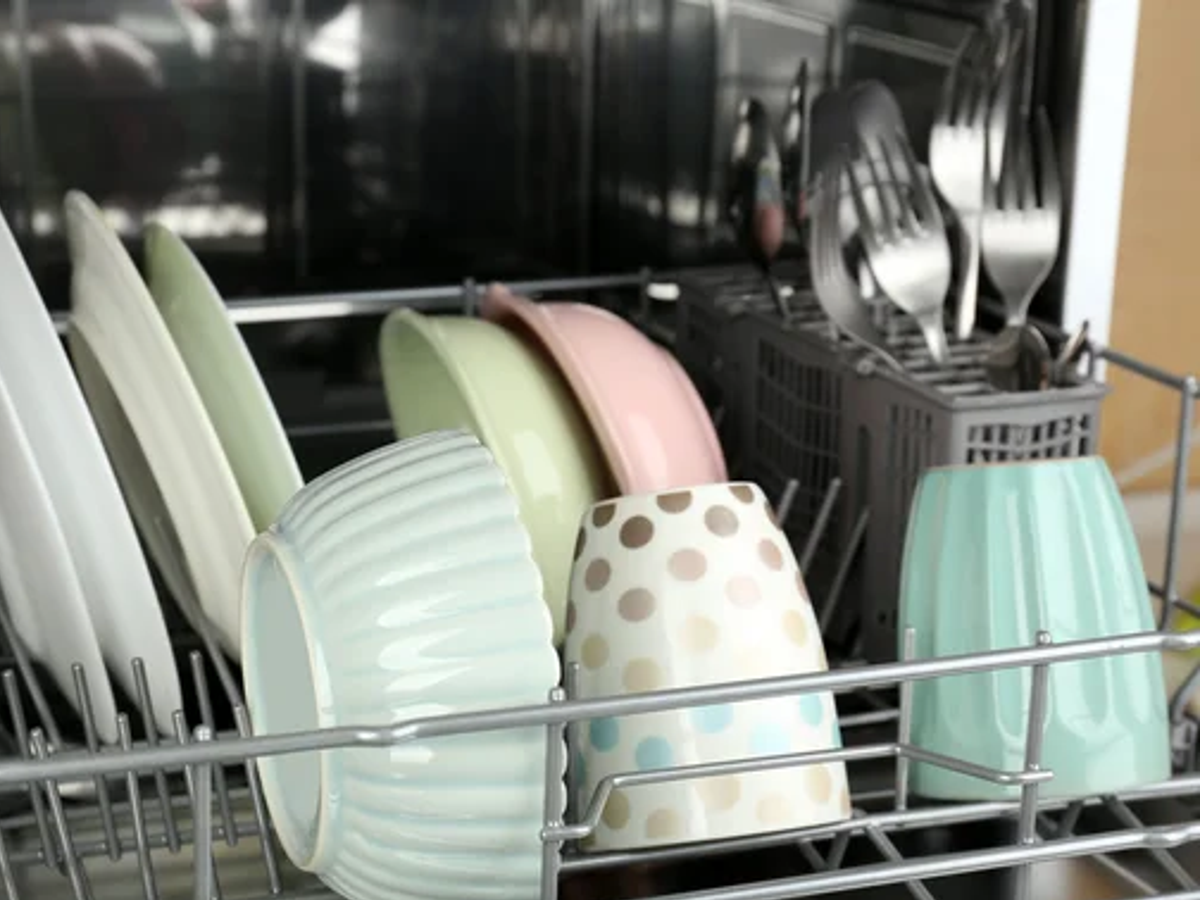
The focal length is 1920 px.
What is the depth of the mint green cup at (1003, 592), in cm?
67.7
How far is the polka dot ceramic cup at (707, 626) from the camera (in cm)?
62.7
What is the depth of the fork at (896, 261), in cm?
81.3
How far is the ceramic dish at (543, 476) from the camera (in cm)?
78.6
